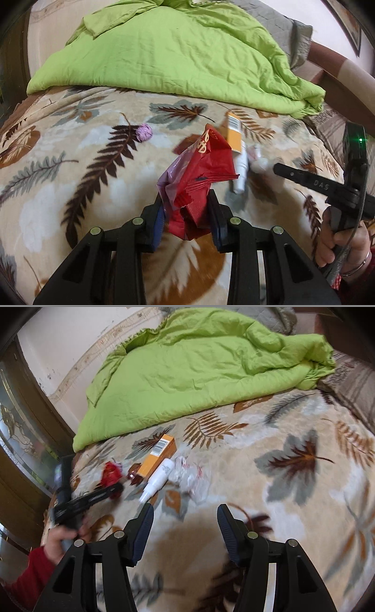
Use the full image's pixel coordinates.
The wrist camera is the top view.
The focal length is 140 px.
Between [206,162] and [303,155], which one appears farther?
[303,155]

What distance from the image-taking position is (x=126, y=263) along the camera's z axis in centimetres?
4.5

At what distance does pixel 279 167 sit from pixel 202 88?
0.295 metres

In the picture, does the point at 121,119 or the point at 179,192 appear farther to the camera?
the point at 121,119

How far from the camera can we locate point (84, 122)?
9.49 inches

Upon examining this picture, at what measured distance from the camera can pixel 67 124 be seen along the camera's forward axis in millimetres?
226

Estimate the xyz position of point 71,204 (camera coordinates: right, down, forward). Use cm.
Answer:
(-14.2, 5.9, 12.7)

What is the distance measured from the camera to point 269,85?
1.538 feet

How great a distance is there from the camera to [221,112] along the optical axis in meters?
0.360

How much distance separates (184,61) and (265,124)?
0.308 meters

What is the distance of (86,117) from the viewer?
25.4cm

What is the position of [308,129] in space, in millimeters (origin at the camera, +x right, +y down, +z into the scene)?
(543, -121, 462)

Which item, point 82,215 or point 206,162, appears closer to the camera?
point 206,162

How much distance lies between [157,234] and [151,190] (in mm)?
109

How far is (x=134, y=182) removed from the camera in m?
0.181

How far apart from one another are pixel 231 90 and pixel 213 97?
67 mm

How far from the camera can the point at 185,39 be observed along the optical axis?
0.364m
